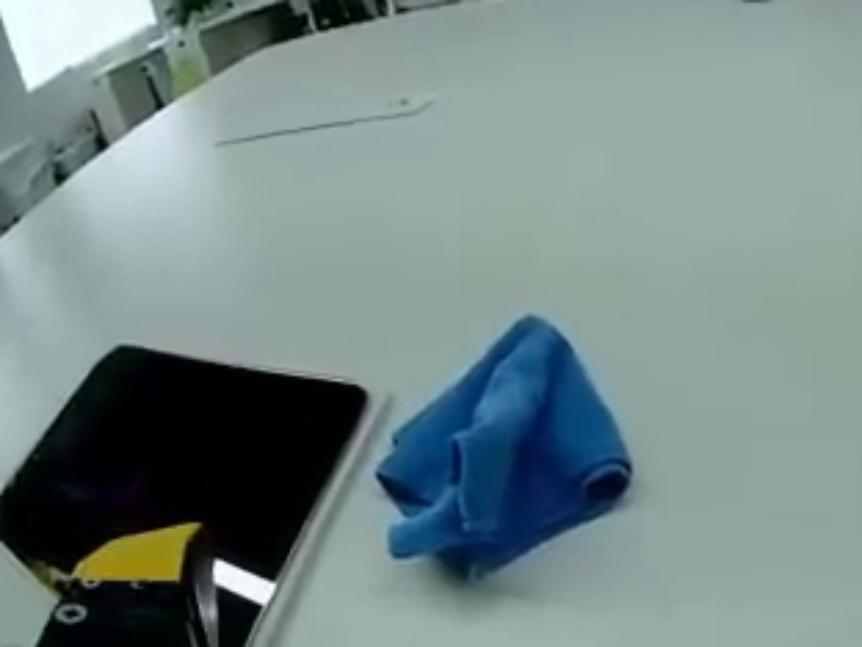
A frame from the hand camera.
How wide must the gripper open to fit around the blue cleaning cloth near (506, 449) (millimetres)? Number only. 86
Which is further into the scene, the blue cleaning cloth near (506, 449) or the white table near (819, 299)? white table
